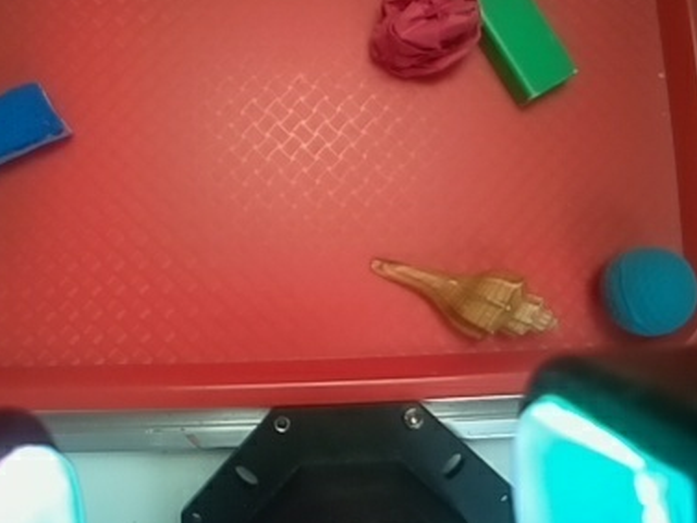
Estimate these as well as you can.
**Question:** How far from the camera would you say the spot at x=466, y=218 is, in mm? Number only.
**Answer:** 300

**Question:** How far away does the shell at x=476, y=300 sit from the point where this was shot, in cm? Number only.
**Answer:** 27.5

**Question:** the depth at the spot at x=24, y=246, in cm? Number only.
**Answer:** 28.0

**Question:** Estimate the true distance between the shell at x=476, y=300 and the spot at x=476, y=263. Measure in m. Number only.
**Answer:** 0.031

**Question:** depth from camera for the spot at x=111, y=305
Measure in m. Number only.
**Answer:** 0.284

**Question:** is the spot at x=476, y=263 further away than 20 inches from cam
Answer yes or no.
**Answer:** No.

